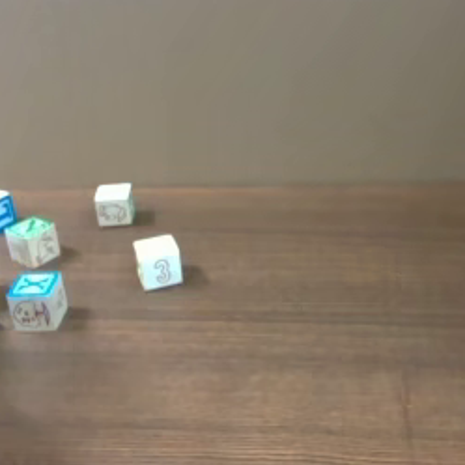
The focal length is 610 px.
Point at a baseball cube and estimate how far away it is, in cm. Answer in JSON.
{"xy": [159, 258], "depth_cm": 45.5}
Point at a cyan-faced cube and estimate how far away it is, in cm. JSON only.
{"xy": [40, 290], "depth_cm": 41.2}
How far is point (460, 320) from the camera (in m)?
0.420
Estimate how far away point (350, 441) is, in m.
0.326
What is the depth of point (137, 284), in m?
0.468
